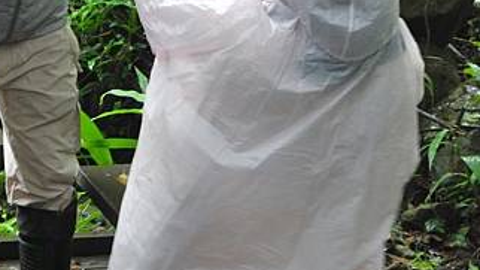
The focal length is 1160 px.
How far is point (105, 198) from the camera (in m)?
3.623
